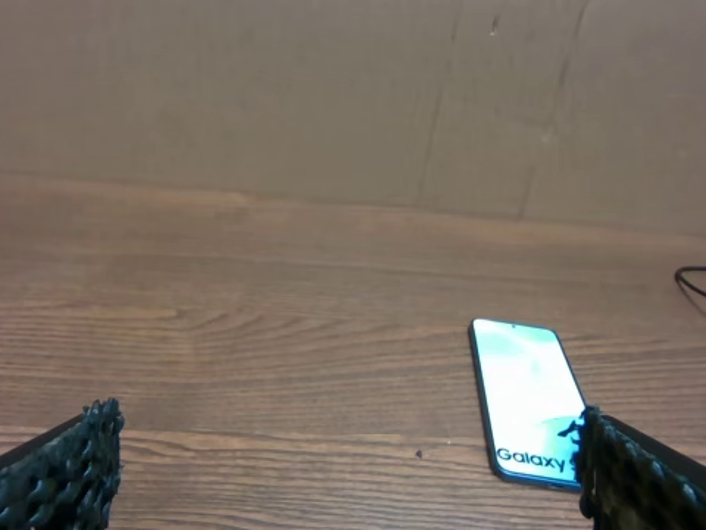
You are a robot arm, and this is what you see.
[request] What's the left-right separation from the fingertips to the phone near (522, 389)?
[reply] Around 0.123 m right.
[request] What distance separates the phone near (522, 389) from the camera?
[reply] It's roughly 0.347 m from the lens.
